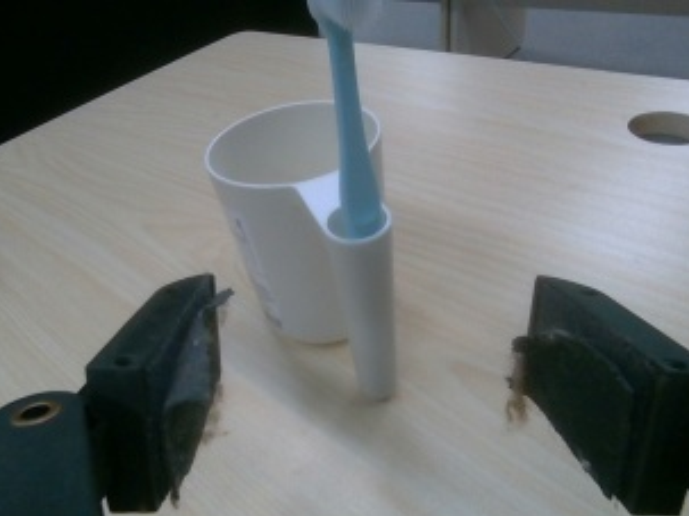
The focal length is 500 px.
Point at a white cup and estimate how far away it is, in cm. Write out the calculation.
Position in the image: (285, 130)
Opposite edges: (266, 109), (380, 399)
Span in pixels = √((380 − 266)² + (399 − 109)²) = 312 px
Actual span ≈ 14.4 cm
Depth = focal length × actual span ÷ span in pixels = 500 × 14.4 ÷ 312 = 23.1 cm
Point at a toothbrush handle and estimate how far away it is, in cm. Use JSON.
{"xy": [358, 182], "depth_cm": 14.3}
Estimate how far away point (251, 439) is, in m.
0.218
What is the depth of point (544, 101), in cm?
39.6
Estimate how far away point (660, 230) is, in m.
0.273
